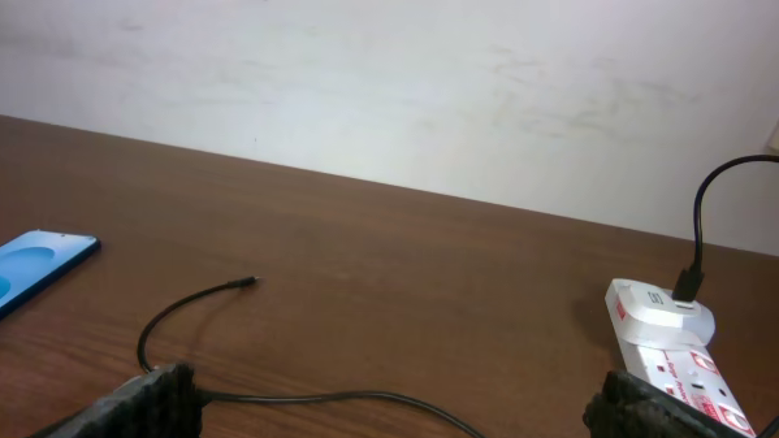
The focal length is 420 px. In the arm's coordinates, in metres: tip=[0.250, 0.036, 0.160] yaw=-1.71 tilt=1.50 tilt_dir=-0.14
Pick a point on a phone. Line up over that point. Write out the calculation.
Phone: pixel (33, 260)
Where the gripper would land: below the picture
Offset right in the picture ≈ -0.321 m
Offset up in the picture ≈ 0.250 m
Picture right, in the arm's axes = (cos(yaw), sin(yaw)) = (cos(-1.71), sin(-1.71)) = (-0.139, -0.990)
Picture up, in the arm's axes = (-sin(yaw), cos(yaw)) = (0.990, -0.139)
Move = offset right · picture right + offset up · picture up = -0.321 · (-0.139, -0.990) + 0.250 · (0.990, -0.139) = (0.292, 0.283) m
New position = tip + move = (0.250, 0.036) + (0.292, 0.283) = (0.542, 0.319) m
Length of the move = √(0.292² + 0.283²) = 0.407 m
Lined up before the move (within 0.02 m)? 0.407 ≥ 0.02, so no
